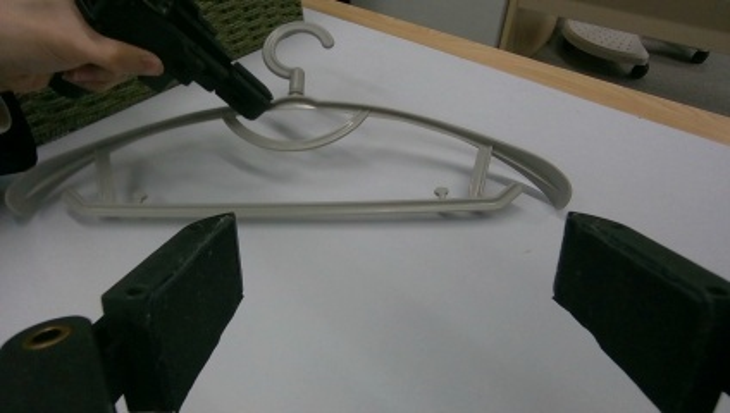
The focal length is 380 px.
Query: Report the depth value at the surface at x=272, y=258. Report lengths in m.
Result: 0.256
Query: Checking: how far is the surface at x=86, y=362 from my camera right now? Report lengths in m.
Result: 0.051
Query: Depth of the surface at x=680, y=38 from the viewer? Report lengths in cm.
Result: 107.1
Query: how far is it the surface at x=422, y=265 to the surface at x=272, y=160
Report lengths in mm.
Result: 163
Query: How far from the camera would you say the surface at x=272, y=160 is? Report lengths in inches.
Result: 12.9
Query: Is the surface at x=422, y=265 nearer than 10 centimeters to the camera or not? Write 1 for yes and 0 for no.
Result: 0
